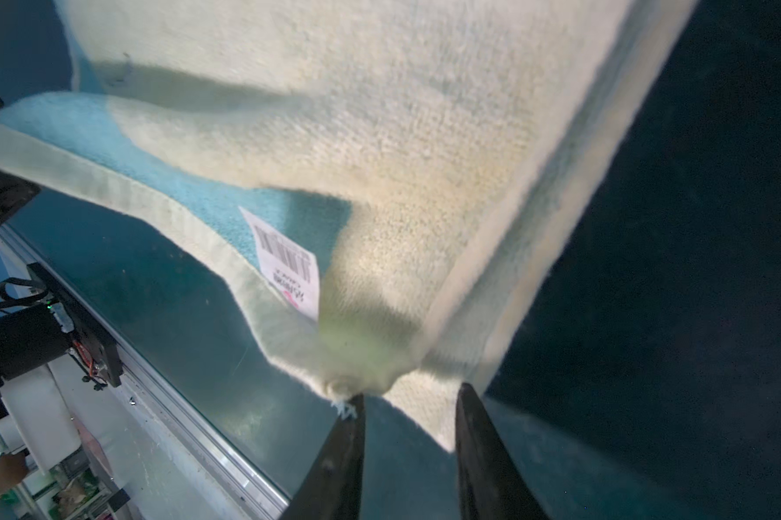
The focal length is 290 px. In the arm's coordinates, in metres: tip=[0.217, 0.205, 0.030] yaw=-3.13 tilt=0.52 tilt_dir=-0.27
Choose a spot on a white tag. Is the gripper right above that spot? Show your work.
White tag: pixel (297, 290)
Going straight down, the gripper lands at: (415, 376)
Gap right in the picture: about -0.053 m
Gap up in the picture: about 0.023 m
Picture right, in the arm's axes = (cos(yaw), sin(yaw)) = (cos(-3.13), sin(-3.13)) = (-1.000, -0.012)
Picture up, in the arm's axes = (-sin(yaw), cos(yaw)) = (0.012, -1.000)
Move = gap right * picture right + gap up * picture up = -0.053 * (-1.000, -0.012) + 0.023 * (0.012, -1.000) = (0.053, -0.022) m
Target = tip + move = (0.217, 0.205) + (0.053, -0.022) = (0.270, 0.183) m
Distance to move = sqrt(0.053^2 + (-0.022)^2) = 0.057 m
Lined up (within 0.02 m)? 0.057 >= 0.02, so no
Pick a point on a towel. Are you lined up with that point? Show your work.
Towel: pixel (367, 152)
Going straight down, the gripper lands at: (415, 376)
Gap right in the picture: about -0.009 m
Gap up in the picture: about 0.075 m
Picture right, in the arm's axes = (cos(yaw), sin(yaw)) = (cos(-3.13), sin(-3.13)) = (-1.000, -0.012)
Picture up, in the arm's axes = (-sin(yaw), cos(yaw)) = (0.012, -1.000)
Move = gap right * picture right + gap up * picture up = -0.009 * (-1.000, -0.012) + 0.075 * (0.012, -1.000) = (0.010, -0.075) m
Target = tip + move = (0.217, 0.205) + (0.010, -0.075) = (0.227, 0.130) m
Distance to move = sqrt(0.010^2 + (-0.075)^2) = 0.076 m
Lined up (within 0.02 m)? 0.076 >= 0.02, so no
